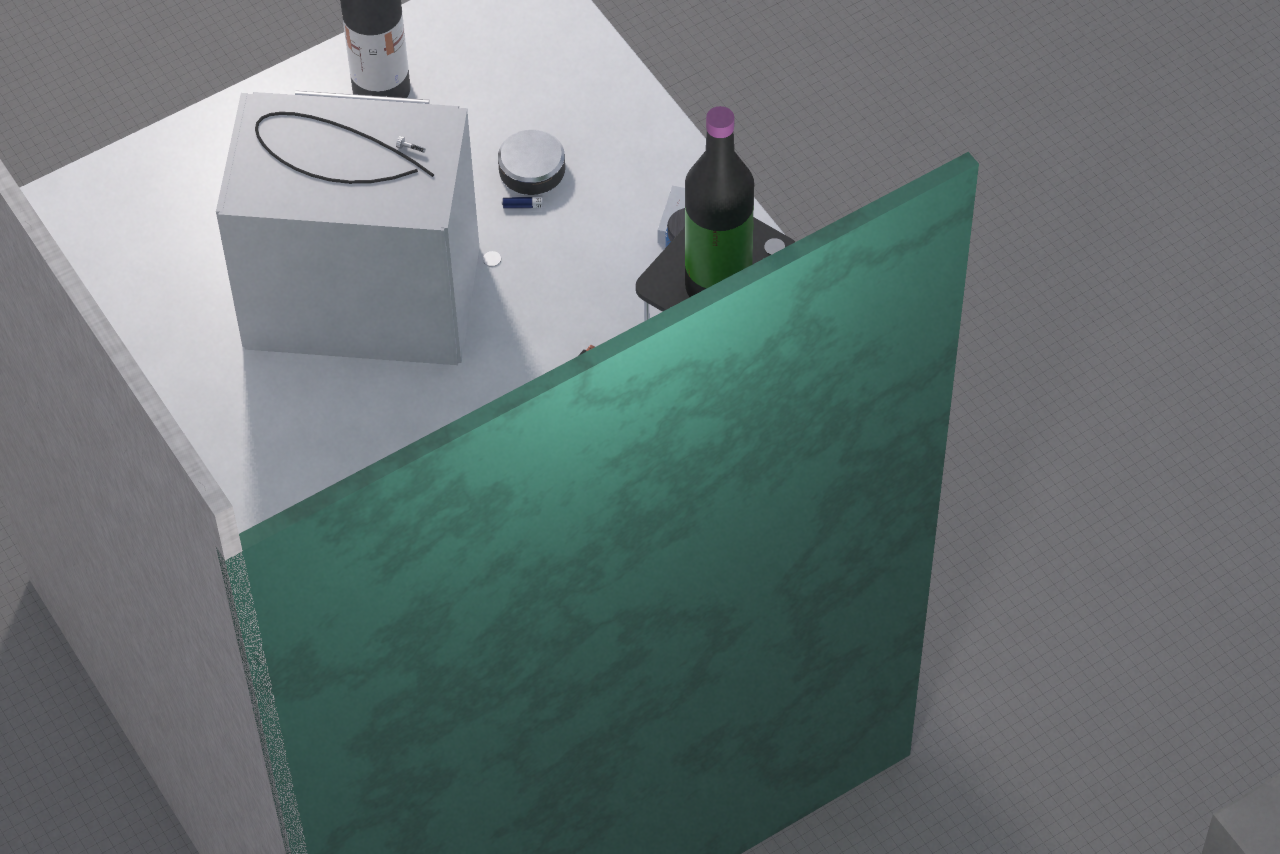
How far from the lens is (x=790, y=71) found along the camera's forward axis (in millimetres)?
5435

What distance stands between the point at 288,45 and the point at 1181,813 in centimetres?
195.7

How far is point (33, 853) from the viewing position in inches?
183.73

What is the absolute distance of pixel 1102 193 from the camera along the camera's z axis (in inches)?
208.17

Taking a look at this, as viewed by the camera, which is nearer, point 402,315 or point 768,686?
point 402,315

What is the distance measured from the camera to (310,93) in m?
4.014

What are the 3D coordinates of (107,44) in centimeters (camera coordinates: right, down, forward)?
(-88.0, -63.2, 548.6)

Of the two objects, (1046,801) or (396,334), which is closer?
(396,334)

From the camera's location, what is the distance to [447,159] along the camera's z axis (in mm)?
3900

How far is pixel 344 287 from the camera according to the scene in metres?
3.958

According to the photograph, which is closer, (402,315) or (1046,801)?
(402,315)

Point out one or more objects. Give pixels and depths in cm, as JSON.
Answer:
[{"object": "bottle", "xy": [718, 208], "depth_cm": 360.3}, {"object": "can", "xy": [531, 162], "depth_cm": 420.0}]

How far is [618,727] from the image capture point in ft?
13.548

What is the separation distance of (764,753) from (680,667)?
38.4cm

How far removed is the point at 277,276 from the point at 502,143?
414 mm

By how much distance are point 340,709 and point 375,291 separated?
0.545m

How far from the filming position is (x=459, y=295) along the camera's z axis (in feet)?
13.133

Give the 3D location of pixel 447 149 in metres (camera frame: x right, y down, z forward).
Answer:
(-0.227, -0.327, 3.909)
